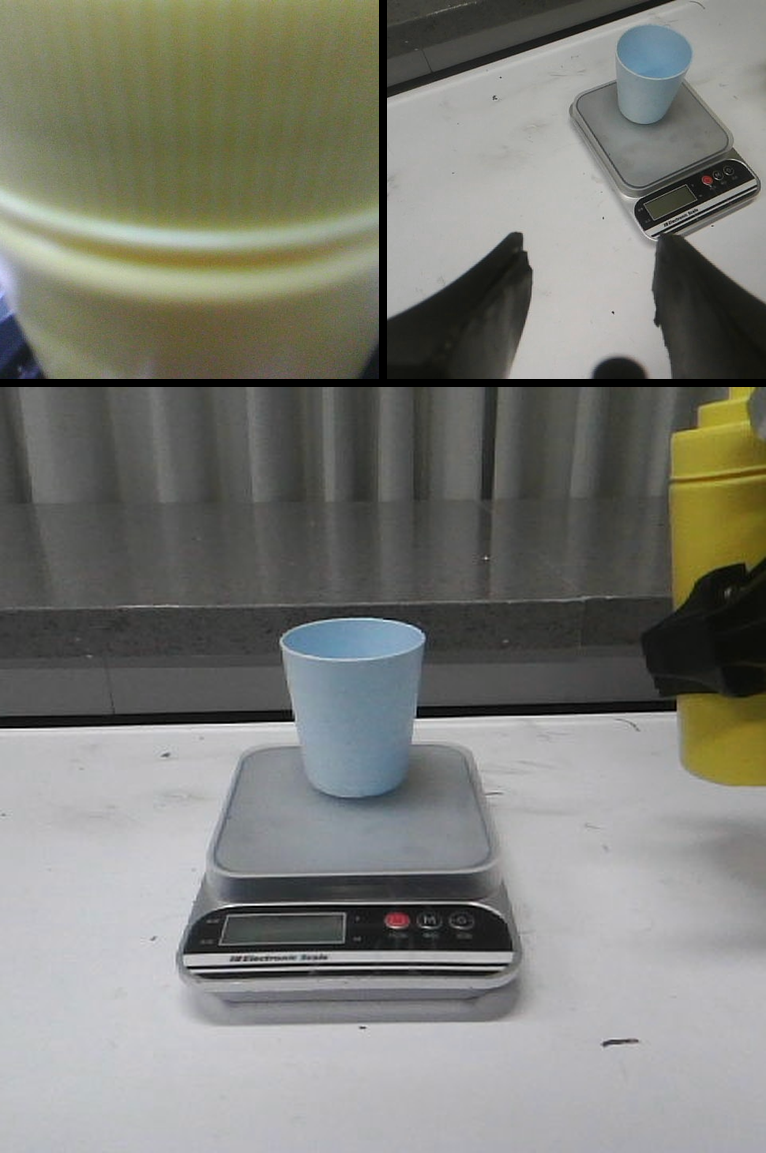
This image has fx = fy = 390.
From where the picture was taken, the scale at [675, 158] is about 41cm away.
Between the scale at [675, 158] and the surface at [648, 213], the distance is 7cm.
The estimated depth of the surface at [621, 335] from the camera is 36cm.
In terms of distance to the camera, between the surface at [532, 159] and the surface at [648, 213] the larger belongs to the surface at [532, 159].
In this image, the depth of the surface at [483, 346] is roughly 8cm.
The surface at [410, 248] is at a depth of 40cm.
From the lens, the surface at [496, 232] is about 41cm away.
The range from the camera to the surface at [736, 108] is 49cm.
